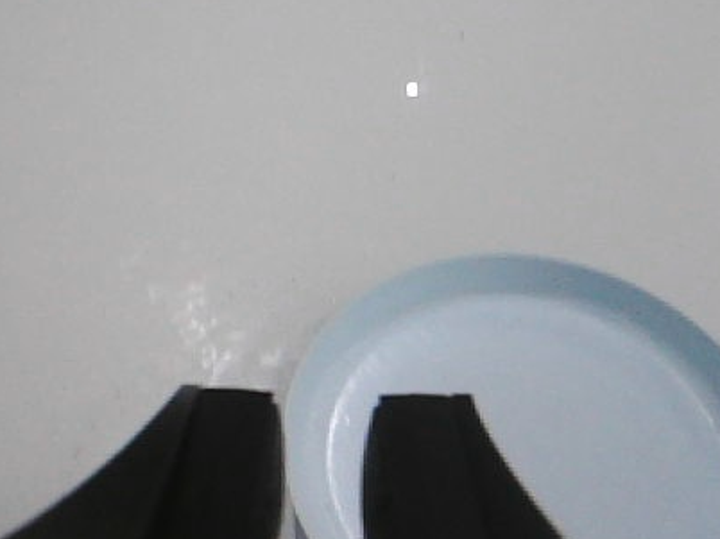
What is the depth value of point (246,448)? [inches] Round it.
4 in
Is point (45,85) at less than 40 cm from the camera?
Nope
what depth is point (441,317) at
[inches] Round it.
16 in
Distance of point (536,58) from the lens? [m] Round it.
0.54 m
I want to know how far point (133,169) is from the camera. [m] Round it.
0.47 m
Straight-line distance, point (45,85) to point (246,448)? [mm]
481 mm
